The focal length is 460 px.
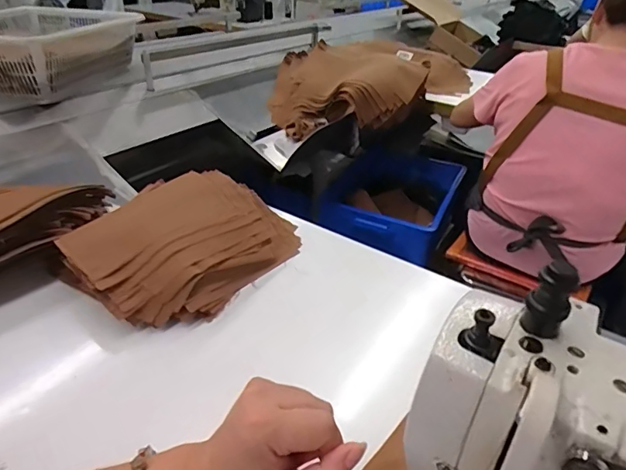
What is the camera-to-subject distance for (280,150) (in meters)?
1.192

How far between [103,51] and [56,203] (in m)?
0.673

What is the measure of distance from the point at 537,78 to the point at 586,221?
0.309m

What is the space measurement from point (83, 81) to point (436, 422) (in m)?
1.106

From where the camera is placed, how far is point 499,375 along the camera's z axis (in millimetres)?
223

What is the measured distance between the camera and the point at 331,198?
1433mm

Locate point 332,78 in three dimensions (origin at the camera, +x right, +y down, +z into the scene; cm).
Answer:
(5.6, -44.6, 131.6)

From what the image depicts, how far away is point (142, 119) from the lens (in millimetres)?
1035

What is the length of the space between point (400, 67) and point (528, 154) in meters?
0.414

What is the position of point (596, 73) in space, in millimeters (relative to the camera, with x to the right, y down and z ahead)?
(556, -317, 916)

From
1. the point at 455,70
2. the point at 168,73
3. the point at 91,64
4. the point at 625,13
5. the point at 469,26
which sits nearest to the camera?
the point at 625,13

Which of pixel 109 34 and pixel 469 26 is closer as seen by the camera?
pixel 109 34

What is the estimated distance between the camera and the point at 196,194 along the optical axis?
631 mm

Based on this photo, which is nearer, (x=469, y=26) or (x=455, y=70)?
(x=455, y=70)

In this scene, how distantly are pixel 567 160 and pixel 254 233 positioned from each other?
26.91 inches

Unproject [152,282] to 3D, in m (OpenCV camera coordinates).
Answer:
(-0.185, 0.055, 0.533)

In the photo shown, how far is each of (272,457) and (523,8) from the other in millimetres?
2538

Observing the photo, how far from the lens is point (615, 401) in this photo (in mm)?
210

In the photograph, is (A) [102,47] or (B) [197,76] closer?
(A) [102,47]

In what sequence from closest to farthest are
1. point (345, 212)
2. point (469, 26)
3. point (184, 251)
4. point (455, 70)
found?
1. point (184, 251)
2. point (345, 212)
3. point (455, 70)
4. point (469, 26)

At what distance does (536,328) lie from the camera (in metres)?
0.239

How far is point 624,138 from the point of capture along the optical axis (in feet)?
2.899

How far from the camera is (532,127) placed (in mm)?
958
